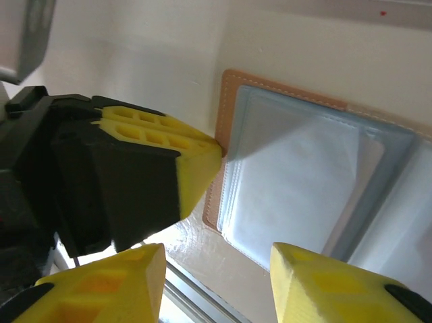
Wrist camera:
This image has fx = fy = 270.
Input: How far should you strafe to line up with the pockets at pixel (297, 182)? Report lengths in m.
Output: 0.034 meters to the right.
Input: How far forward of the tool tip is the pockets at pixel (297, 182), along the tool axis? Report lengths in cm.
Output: 3.1 centimeters.
